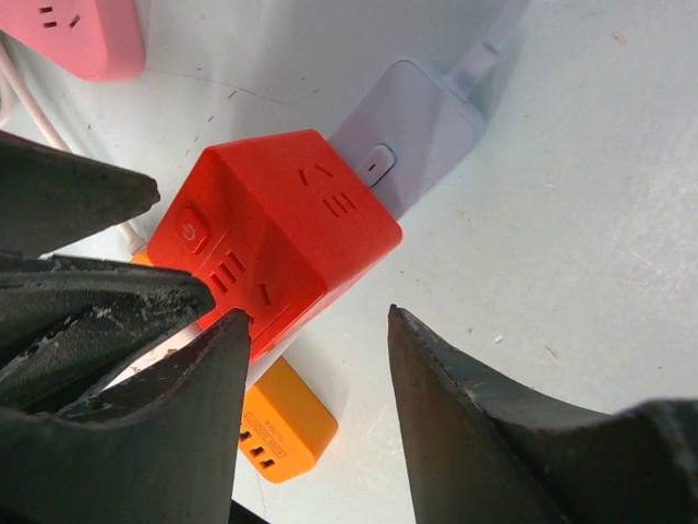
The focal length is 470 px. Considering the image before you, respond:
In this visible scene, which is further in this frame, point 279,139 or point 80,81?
point 80,81

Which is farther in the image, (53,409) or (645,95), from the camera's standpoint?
(645,95)

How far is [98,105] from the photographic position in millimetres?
266

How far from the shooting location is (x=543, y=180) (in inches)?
7.46

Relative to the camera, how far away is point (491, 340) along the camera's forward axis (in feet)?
0.737

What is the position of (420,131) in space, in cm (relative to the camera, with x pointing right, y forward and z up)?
(2.6, 17.4, 4.8)

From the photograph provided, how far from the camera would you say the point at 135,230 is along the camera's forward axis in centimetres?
29.4

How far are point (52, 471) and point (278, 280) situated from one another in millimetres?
102

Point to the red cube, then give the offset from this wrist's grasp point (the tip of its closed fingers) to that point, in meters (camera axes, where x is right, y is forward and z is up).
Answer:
[279,229], offset (-0.011, -0.011, 0.027)

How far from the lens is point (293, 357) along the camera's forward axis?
0.918ft

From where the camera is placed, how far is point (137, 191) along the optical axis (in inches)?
7.05

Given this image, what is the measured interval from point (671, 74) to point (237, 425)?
0.579 feet

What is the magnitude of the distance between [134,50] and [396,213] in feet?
0.528

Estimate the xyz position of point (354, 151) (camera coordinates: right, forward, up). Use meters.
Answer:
(0.002, 0.186, 0.044)

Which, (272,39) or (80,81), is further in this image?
(80,81)

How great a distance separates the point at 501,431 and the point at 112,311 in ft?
0.336

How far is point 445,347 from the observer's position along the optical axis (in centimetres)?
11.1

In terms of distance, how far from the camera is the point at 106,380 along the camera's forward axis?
0.419 feet
